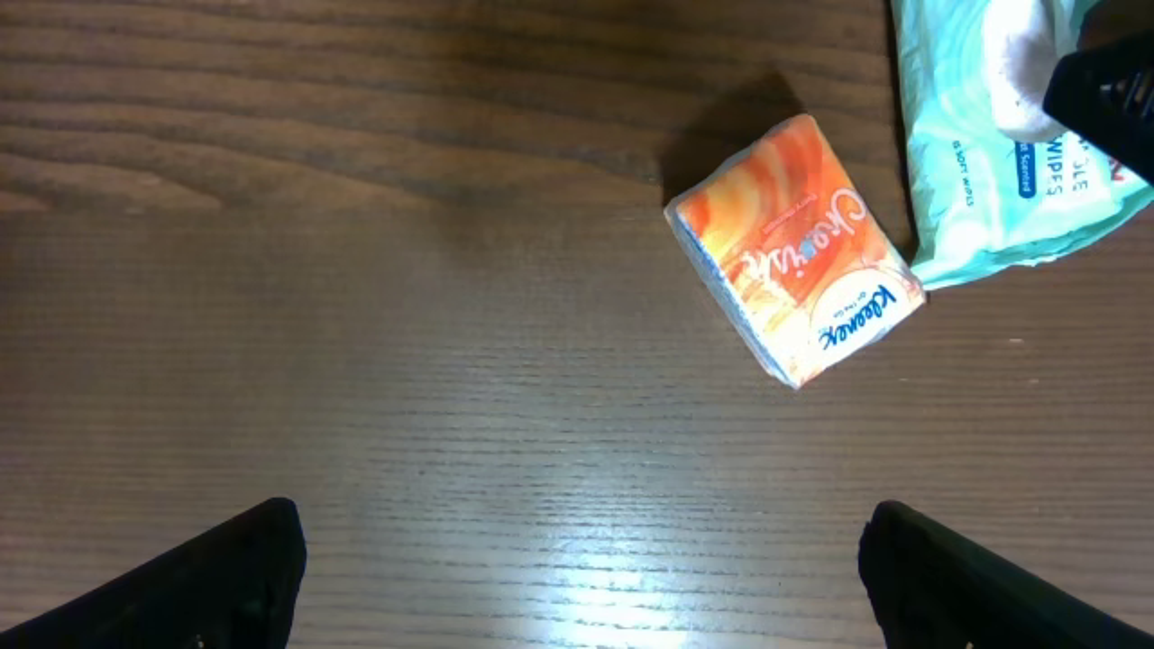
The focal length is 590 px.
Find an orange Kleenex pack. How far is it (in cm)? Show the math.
Location: (815, 287)
Opposite edges: (732, 159), (855, 350)
Span in the image = √((855 - 732)² + (350 - 159)²) = 227 px
Physical span ≈ 7.2 cm
Depth = focal length × physical span / span in the image = 590 × 7.2 / 227 = 18.7 cm
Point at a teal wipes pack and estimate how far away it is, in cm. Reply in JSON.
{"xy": [1019, 201], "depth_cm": 18.0}
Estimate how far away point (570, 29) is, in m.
0.199
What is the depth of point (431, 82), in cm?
20.0
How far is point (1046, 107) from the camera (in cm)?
16.1
